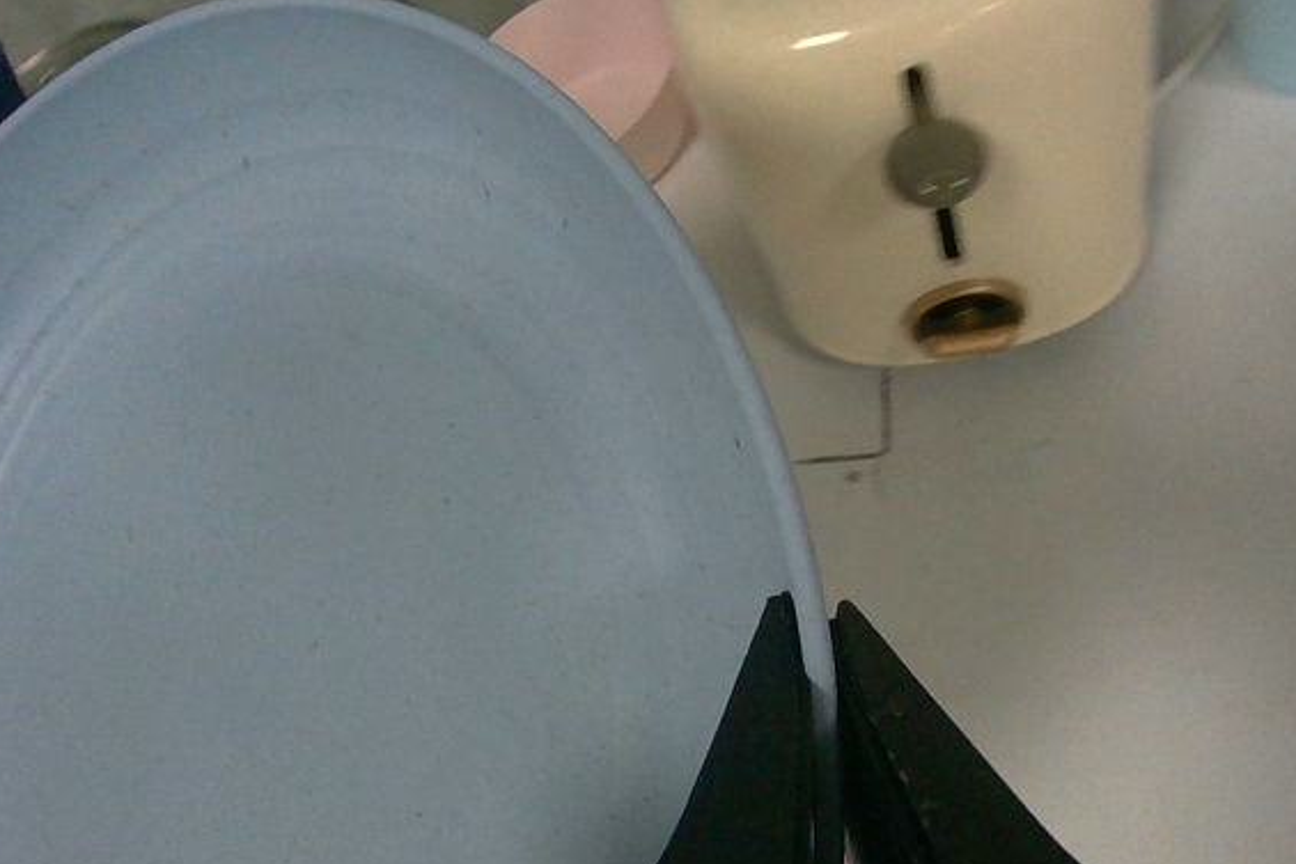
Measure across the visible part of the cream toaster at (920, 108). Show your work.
Real size: about 12.7 cm
Edges: (696, 108), (1150, 108)
Size in the image = 1150 - 696 = 454 px
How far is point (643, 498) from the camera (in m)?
0.12
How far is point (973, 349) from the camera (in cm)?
29.2
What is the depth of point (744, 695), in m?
0.08
